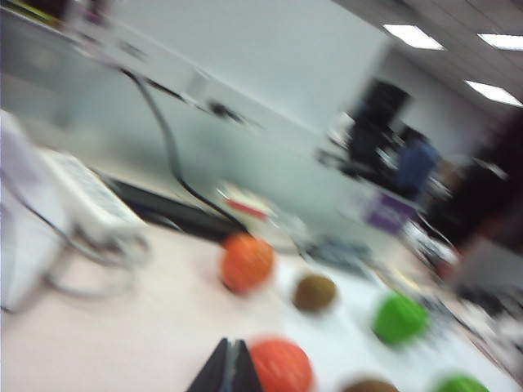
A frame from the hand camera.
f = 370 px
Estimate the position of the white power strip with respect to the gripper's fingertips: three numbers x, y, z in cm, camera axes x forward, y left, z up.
(32.5, 17.6, 1.2)

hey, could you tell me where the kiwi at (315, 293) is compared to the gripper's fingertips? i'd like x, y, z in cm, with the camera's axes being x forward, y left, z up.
(41.7, -7.3, -9.6)

